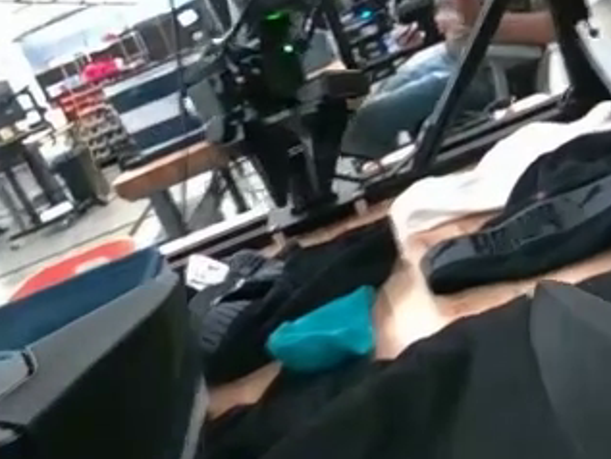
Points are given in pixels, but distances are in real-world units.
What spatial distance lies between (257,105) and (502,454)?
37.8cm

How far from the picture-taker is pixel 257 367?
52.0 centimetres

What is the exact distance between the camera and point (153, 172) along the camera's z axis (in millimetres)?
1936

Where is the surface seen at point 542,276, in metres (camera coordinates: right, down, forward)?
(0.187, 0.037, 0.490)

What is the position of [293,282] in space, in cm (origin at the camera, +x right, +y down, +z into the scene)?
(-1.0, 4.6, 55.0)

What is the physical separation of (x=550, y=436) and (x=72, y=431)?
0.822 feet

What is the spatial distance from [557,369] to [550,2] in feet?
2.326

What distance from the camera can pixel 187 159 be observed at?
195.0cm

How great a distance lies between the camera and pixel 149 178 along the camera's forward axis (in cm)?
194.2

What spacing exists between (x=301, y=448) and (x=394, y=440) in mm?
50

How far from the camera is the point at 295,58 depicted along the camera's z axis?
54.2cm

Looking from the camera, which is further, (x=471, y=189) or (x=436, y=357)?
(x=471, y=189)

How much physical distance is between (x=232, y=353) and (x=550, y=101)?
555mm

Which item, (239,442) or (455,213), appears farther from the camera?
(455,213)

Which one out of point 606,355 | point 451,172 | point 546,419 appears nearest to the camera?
point 606,355

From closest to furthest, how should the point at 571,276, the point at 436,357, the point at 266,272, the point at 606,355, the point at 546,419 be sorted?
the point at 606,355
the point at 546,419
the point at 436,357
the point at 571,276
the point at 266,272

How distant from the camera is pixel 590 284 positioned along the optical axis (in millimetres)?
313

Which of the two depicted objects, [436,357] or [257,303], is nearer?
[436,357]

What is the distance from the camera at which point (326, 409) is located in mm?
338

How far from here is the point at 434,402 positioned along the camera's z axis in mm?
312

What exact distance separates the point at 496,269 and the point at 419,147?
303 mm

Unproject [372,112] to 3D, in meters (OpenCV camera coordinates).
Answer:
(0.230, -0.398, 2.110)

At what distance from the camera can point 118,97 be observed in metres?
2.083
